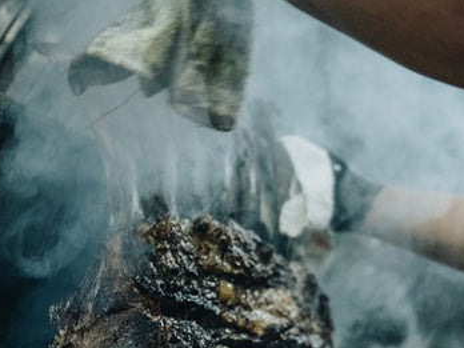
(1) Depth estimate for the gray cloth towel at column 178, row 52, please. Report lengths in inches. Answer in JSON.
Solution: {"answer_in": 29.0}
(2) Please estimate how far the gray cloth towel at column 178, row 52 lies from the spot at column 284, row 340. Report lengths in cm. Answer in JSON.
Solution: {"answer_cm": 28.8}
